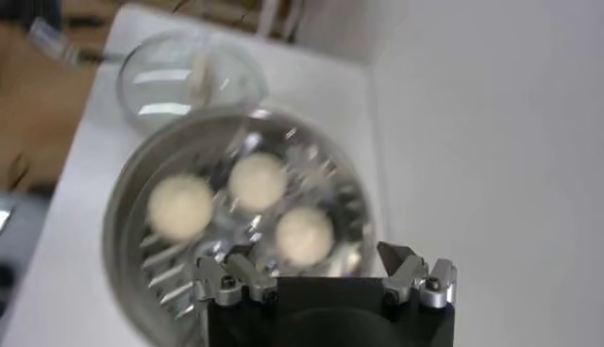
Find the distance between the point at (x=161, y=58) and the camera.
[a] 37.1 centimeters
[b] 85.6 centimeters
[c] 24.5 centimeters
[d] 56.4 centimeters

[d] 56.4 centimeters

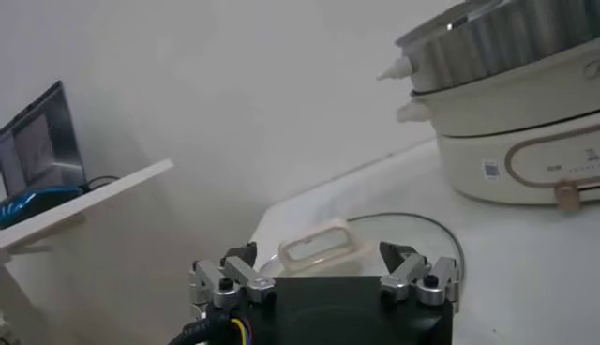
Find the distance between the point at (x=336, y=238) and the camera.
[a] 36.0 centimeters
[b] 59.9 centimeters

[a] 36.0 centimeters

